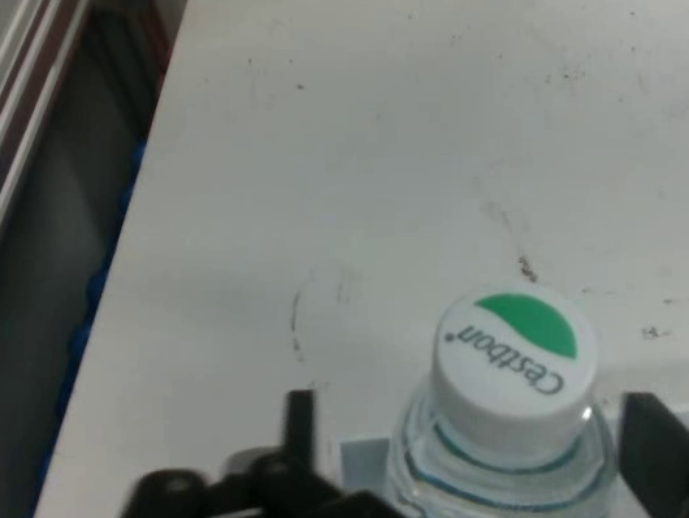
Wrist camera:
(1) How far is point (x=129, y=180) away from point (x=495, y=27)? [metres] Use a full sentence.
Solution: A straight line from point (x=129, y=180) to point (x=495, y=27) would be 0.436m long.
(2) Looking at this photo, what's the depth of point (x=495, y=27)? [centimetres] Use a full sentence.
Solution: Along the camera's viewing axis, point (x=495, y=27) is 50.0cm out.
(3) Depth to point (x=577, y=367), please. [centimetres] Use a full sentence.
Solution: The camera sees point (x=577, y=367) at a depth of 15.0cm.
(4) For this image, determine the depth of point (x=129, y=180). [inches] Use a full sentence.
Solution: In this image, the depth of point (x=129, y=180) is roughly 31.4in.
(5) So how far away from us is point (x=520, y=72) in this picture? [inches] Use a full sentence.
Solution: In camera coordinates, point (x=520, y=72) has a depth of 18.7in.
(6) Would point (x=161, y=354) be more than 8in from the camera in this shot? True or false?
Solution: true
